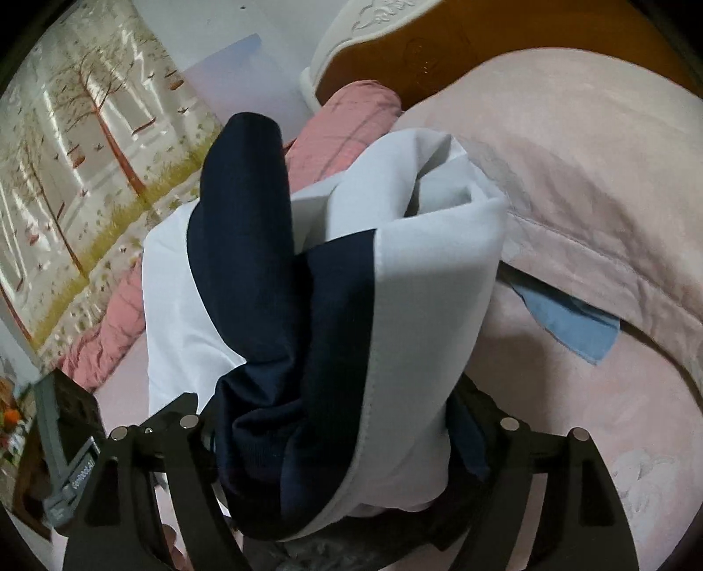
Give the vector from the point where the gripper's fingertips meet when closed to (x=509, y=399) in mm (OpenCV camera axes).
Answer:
(100, 29, 12)

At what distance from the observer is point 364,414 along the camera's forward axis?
6.1 centimetres

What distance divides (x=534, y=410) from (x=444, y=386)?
111 millimetres

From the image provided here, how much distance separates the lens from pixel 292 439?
0.210 ft

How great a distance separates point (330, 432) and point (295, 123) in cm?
128.2

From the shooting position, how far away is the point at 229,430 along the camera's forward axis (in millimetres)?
67

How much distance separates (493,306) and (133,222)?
1.192m

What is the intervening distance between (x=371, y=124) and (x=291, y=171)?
0.154 meters

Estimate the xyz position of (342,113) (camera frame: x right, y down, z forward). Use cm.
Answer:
(-1.5, -31.9, 39.5)

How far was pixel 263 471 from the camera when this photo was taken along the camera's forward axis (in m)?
0.061

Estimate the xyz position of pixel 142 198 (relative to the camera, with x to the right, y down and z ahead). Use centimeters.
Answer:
(-84.8, -39.8, 79.9)

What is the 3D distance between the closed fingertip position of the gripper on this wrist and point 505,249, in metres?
0.123

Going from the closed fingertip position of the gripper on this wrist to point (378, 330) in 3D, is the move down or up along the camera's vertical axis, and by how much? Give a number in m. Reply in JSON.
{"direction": "up", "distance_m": 0.029}

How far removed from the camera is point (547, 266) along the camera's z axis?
0.436ft

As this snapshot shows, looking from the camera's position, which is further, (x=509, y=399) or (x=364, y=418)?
(x=509, y=399)

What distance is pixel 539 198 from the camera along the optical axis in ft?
0.393

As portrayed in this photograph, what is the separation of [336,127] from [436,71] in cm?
34.2

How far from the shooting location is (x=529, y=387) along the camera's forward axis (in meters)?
0.138

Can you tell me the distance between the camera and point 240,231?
0.061m

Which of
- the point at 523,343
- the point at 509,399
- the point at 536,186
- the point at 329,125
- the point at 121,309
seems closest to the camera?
the point at 536,186

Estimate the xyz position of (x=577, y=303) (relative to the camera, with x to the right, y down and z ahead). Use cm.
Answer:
(15.3, 0.5, 13.5)

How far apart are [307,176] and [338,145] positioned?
65mm

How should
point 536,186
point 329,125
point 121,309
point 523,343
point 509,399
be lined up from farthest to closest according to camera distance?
point 121,309 → point 329,125 → point 523,343 → point 509,399 → point 536,186

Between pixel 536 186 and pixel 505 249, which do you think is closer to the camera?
pixel 536 186

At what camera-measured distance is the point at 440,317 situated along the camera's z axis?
61mm

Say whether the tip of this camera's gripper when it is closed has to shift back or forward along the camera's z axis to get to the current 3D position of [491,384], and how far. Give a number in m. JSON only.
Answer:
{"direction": "forward", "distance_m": 0.028}

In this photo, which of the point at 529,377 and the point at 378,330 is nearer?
the point at 378,330
